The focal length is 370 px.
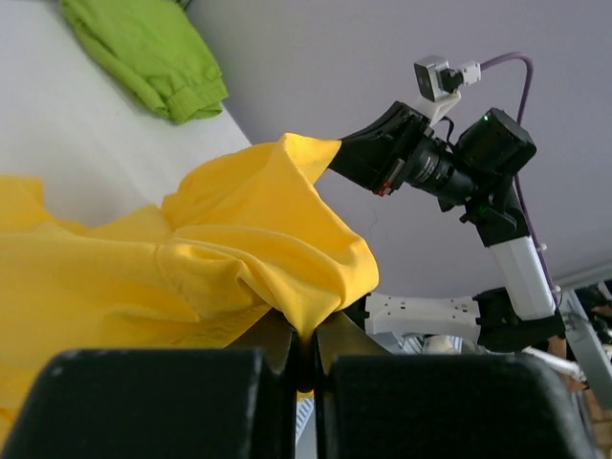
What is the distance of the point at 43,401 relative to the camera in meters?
0.032

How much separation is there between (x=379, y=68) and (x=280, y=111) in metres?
0.259

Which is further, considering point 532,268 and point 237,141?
point 237,141

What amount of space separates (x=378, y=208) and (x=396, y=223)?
5.8cm

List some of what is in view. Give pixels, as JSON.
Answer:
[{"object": "cloth", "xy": [192, 277]}]

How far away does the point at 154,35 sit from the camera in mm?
755

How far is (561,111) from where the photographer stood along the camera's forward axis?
2.292 ft

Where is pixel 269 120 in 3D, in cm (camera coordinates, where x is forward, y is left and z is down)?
(94.1, 10.1, -28.2)

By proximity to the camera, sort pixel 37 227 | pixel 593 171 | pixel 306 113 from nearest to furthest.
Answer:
pixel 37 227
pixel 593 171
pixel 306 113

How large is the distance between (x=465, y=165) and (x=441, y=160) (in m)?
0.035

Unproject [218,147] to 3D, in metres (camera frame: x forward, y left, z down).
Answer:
(0.810, 0.197, -0.184)

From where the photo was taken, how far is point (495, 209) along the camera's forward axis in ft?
1.512

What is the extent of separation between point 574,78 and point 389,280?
0.600 meters

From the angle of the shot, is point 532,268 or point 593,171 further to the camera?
point 593,171

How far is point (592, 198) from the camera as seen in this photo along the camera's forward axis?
746 millimetres

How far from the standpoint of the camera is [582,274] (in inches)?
31.02

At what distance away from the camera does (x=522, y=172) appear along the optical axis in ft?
2.541

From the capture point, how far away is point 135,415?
0.031 m
